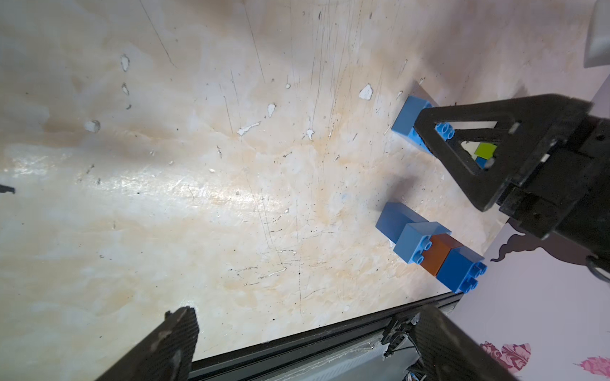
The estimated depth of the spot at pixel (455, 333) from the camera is 0.078 meters.
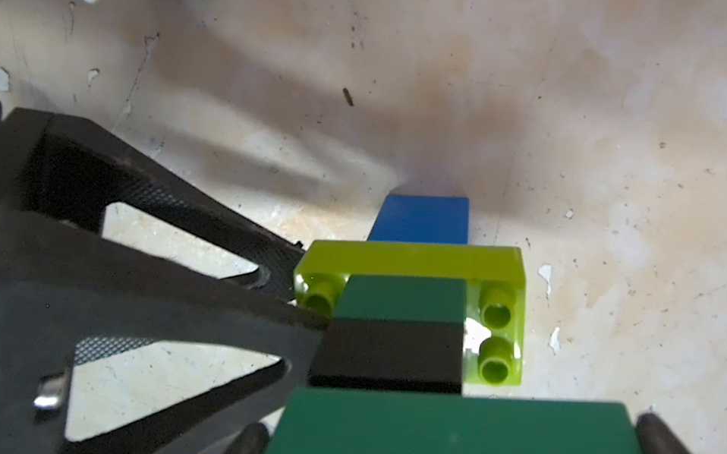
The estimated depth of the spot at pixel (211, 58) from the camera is 0.192 meters.
